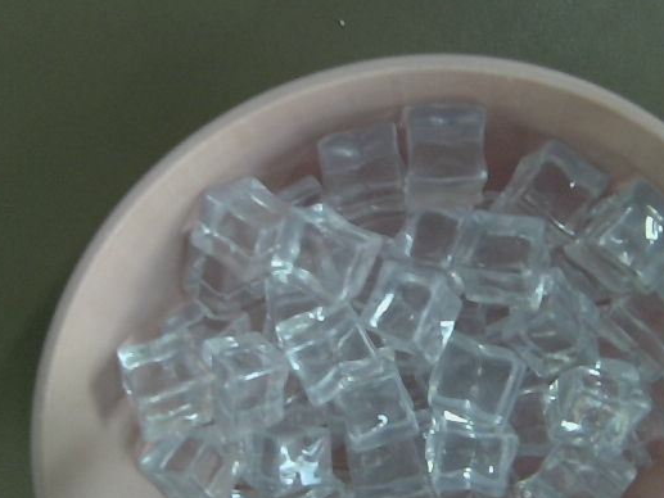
depth of the surface at x=73, y=45 = 22.4 centimeters.
3D dist the surface at x=140, y=274 to the surface at x=287, y=130 = 5.7 centimeters.
sensor-to-surface at x=631, y=333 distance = 17.9 centimeters.
range the surface at x=311, y=236 to the surface at x=528, y=185 = 6.5 centimeters.
distance camera to the surface at x=311, y=236 = 16.9 centimeters.
the surface at x=528, y=185 distance to camera = 17.2 centimeters.
the surface at x=140, y=274 distance from lens = 16.6 centimeters.
the surface at x=349, y=360 depth from viewpoint = 17.5 centimeters.
